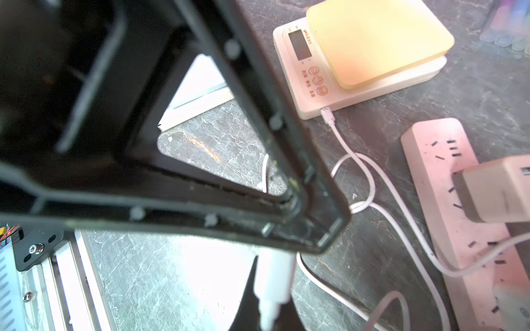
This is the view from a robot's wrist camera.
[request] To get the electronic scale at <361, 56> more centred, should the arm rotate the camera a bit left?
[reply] no
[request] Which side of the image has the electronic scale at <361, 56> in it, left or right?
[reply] right
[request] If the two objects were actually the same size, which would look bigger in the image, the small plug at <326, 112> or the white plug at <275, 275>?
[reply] the white plug
